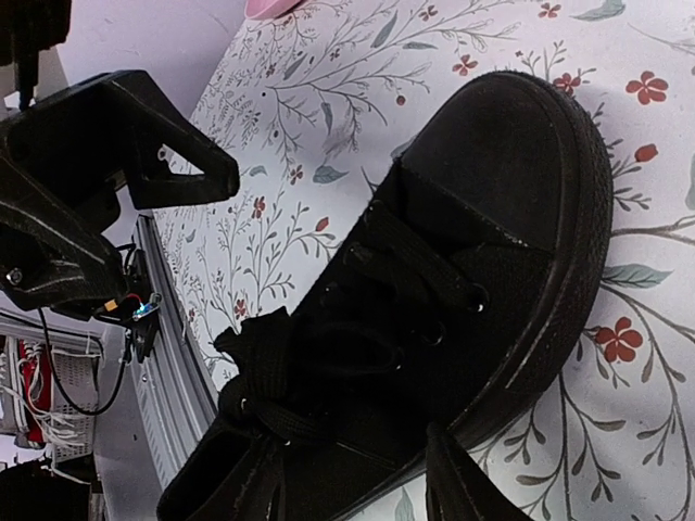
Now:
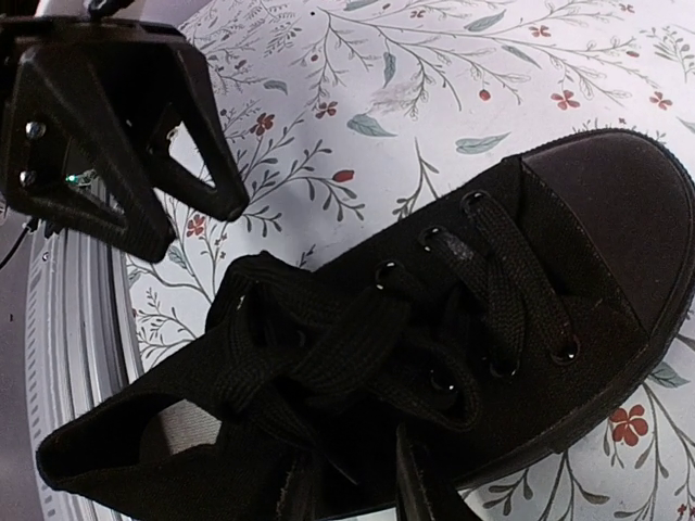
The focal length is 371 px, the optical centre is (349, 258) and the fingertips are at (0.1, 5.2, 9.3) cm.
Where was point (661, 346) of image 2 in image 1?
[588, 255]
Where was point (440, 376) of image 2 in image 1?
[381, 353]
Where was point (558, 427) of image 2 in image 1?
[502, 370]
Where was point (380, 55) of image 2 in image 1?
[319, 108]
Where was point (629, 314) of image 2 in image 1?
[517, 243]
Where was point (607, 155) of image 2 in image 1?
[455, 116]
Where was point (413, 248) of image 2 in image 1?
[341, 267]
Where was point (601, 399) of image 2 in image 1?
[532, 332]
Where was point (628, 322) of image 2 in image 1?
[516, 251]
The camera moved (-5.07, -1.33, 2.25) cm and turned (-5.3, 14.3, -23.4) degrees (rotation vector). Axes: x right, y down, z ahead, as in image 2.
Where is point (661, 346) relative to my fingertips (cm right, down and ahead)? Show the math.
In image 1: (588, 255)
Lens distortion: too large to triangulate
Depth by eye ≈ 7.4 cm
Right of the camera ≈ 8.5 cm
Down from the camera ≈ 2.4 cm
Offset = (right, down, depth) - fingertips = (8.5, 2.4, 7.4) - (0.1, 5.2, 9.3) = (8.4, -2.8, -1.9) cm
Between the fingers? no
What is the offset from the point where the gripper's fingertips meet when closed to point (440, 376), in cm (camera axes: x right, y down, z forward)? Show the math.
In image 1: (381, 353)
Lens distortion: small
Corrected for the turn = (381, 353) rotated by (5.3, -14.3, 23.4) degrees = (257, 306)
Disparity in x = 257 - 440 = -183 px
Pixels from centre = 257 - 349 = -92 px
Depth = (focal length * move right - pixels from centre * move ahead) / disparity = (371 * (-5.07) - (-92) * 2.25) / (-183) = (-1880.97 - (-207)) / (-183) = -1673.97 / (-183) = 9.1 cm
Right of the camera ≈ 2.4 cm
Down from the camera ≈ 3.1 cm
Offset = (right, down, depth) - fingertips = (2.4, 3.1, 9.1) - (0.1, 5.2, 9.3) = (2.3, -2.1, -0.2) cm
Between the fingers? no
